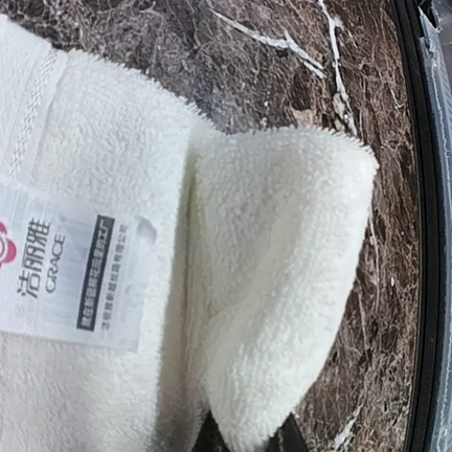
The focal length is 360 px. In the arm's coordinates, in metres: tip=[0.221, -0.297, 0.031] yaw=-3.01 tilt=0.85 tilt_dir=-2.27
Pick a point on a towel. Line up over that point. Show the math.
Towel: at (102, 293)
Going straight down, the gripper lands at: (205, 401)
Gap right in the picture ≈ -0.038 m
Gap up in the picture ≈ 0.038 m
Picture right, in the arm's axes = (cos(yaw), sin(yaw)) = (cos(-3.01), sin(-3.01)) = (-0.991, -0.131)
Picture up, in the arm's axes = (-sin(yaw), cos(yaw)) = (0.131, -0.991)
Move = gap right × picture right + gap up × picture up = -0.038 × (-0.991, -0.131) + 0.038 × (0.131, -0.991) = (0.043, -0.033) m
Goal = tip + move = (0.221, -0.297) + (0.043, -0.033) = (0.264, -0.330) m
Distance to move = √(0.043² + (-0.033)²) = 0.054 m
Already lined up (within 0.02 m)? 0.054 ≥ 0.02, so no
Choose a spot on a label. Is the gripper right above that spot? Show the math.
Label: at (27, 262)
Going straight down, the gripper lands at: (205, 401)
Gap right in the picture ≈ -0.056 m
Gap up in the picture ≈ 0.045 m
Picture right, in the arm's axes = (cos(yaw), sin(yaw)) = (cos(-3.01), sin(-3.01)) = (-0.991, -0.131)
Picture up, in the arm's axes = (-sin(yaw), cos(yaw)) = (0.131, -0.991)
Move = gap right × picture right + gap up × picture up = -0.056 × (-0.991, -0.131) + 0.045 × (0.131, -0.991) = (0.061, -0.037) m
Goal = tip + move = (0.221, -0.297) + (0.061, -0.037) = (0.282, -0.334) m
Distance to move = √(0.061² + (-0.037)²) = 0.071 m
Lined up (within 0.02 m)? 0.071 ≥ 0.02, so no
